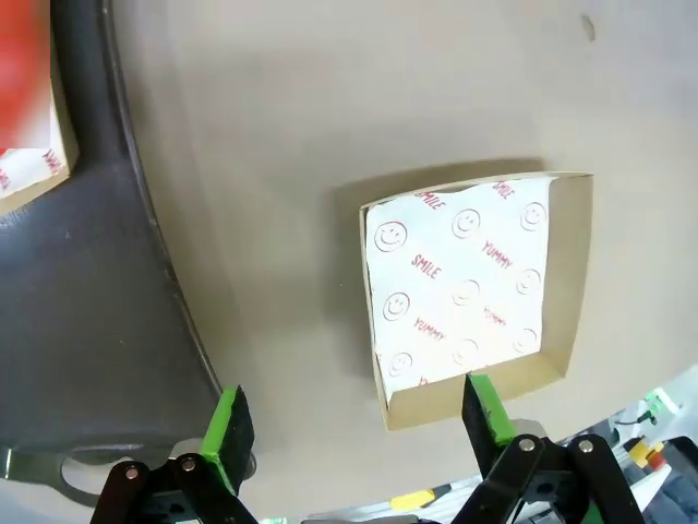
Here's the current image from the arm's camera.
Input: Tell me which of the surface at (86, 116) and the empty box at (474, 288) sits nearer to the lens.
Output: The surface at (86, 116)
Input: distance camera the surface at (305, 352)
Output: 0.230 metres
Input: Let me know the depth of the surface at (76, 156).
Output: 0.151 metres
Input: distance from camera to the surface at (203, 388)?
Output: 0.226 metres
Input: How far is it from the surface at (305, 352) over to the empty box at (474, 288)?
Output: 0.108 metres
Input: Which is closest to the camera between the surface at (474, 346) and the surface at (279, 287)?
Output: The surface at (279, 287)
Input: Quick one: depth of the surface at (69, 73)?
Output: 0.142 metres
